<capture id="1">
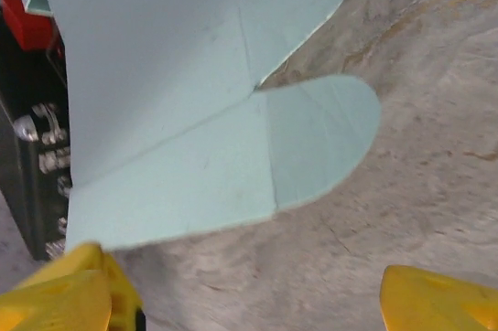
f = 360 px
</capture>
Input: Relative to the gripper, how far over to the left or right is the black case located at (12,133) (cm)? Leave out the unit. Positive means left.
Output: 22.1
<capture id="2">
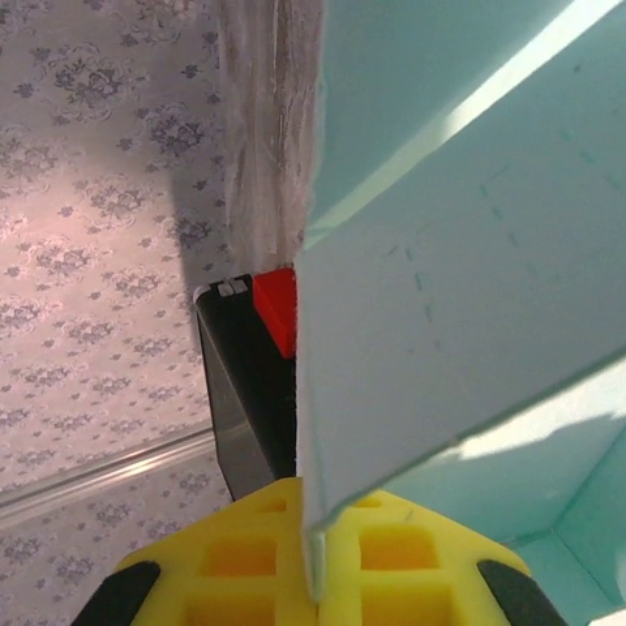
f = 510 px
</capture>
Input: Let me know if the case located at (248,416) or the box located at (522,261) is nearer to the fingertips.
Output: box
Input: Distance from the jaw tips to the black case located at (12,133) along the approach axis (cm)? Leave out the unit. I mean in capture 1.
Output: 24.7
